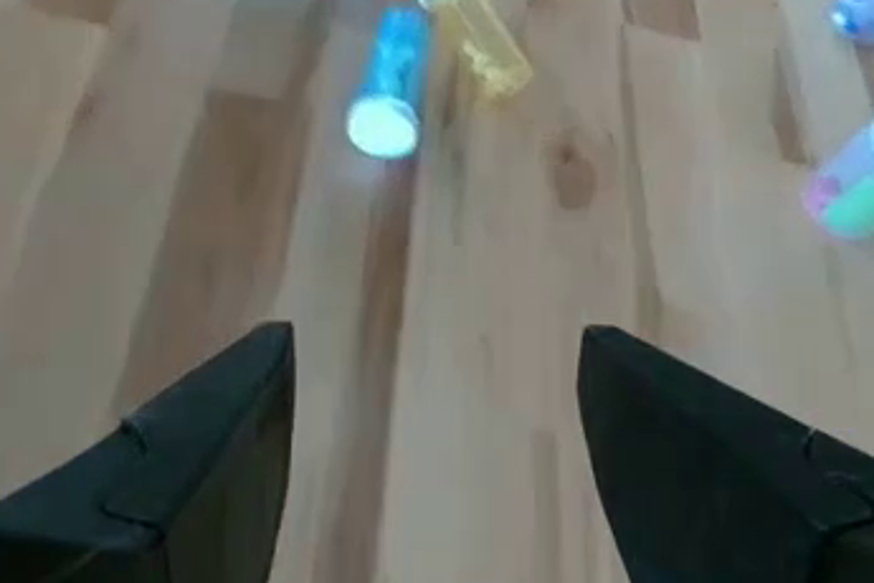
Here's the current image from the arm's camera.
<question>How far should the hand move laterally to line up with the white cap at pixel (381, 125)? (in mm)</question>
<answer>Left by 10 mm.</answer>
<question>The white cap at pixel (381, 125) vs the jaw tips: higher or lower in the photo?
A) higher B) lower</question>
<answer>A</answer>
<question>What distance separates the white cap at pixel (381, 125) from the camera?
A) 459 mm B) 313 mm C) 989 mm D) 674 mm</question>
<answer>B</answer>
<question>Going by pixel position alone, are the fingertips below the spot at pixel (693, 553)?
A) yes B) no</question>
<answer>B</answer>
